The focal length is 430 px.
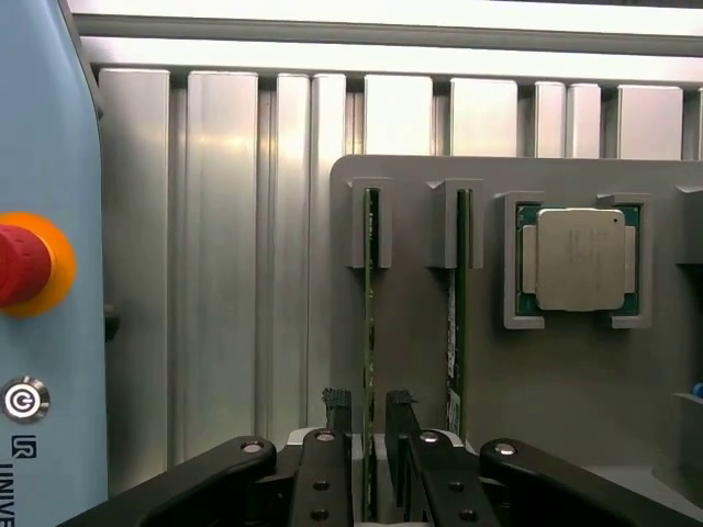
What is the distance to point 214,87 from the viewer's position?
0.194 metres

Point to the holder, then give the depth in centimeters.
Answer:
(419, 361), 19.1 centimeters

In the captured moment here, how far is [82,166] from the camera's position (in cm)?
15.7

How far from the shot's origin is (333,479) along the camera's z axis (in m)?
0.088

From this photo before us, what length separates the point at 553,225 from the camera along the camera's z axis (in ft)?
0.589

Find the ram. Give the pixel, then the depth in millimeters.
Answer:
[371, 296], 179 millimeters

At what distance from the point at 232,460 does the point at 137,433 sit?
129 mm

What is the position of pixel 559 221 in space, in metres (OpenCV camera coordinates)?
(0.087, -0.020, 0.180)

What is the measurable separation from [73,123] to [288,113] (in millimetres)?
85

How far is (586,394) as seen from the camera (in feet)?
0.642

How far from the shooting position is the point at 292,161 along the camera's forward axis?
0.197 metres

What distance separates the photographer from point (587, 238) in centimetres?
18.0

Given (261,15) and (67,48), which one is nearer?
(67,48)

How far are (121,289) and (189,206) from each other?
4.8 centimetres

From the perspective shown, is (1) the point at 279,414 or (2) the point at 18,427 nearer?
(2) the point at 18,427

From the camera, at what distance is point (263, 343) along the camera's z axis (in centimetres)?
19.9

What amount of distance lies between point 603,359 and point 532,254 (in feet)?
0.207

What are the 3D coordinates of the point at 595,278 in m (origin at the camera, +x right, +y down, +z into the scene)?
(0.103, 0.004, 0.180)
